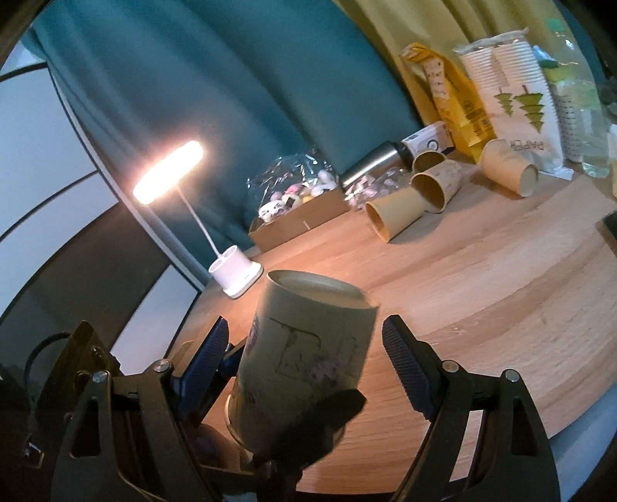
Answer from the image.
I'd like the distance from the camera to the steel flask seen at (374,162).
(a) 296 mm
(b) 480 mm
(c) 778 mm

b

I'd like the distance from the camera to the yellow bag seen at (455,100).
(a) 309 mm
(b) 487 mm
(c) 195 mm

a

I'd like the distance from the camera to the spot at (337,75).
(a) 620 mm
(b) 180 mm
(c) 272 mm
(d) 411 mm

d

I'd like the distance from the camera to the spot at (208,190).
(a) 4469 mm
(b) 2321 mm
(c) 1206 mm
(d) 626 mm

d

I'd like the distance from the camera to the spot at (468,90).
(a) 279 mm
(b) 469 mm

a

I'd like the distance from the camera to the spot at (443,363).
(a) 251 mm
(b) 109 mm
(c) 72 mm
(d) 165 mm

c

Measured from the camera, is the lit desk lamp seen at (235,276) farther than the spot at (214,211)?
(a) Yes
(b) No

b

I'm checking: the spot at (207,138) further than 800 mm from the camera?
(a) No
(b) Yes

a

